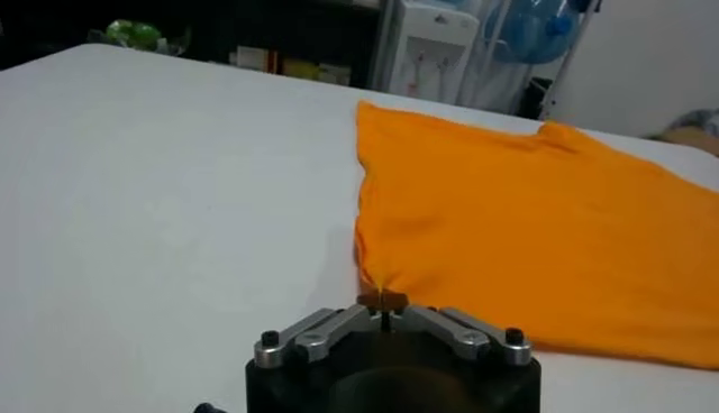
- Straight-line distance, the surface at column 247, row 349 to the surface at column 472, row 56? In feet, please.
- 6.3 ft
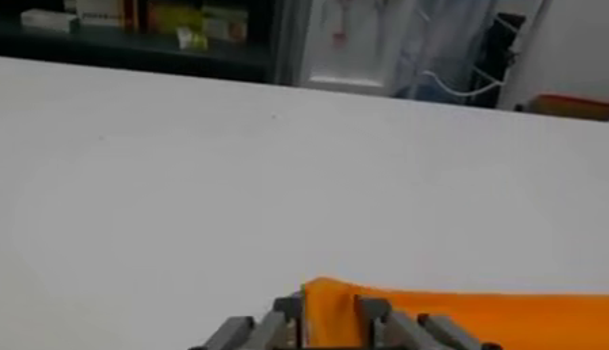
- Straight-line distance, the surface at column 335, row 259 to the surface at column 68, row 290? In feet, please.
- 0.4 ft
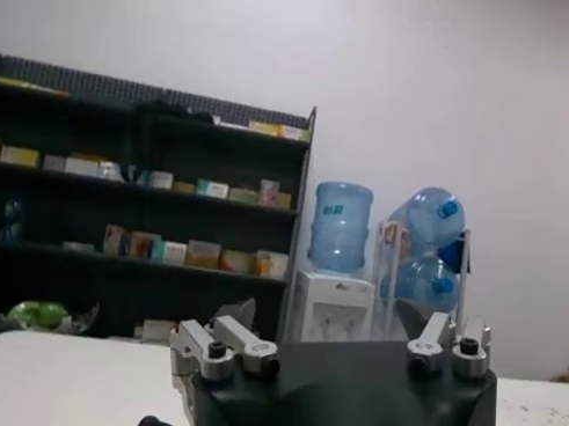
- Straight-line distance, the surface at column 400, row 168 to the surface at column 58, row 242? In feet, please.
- 5.7 ft
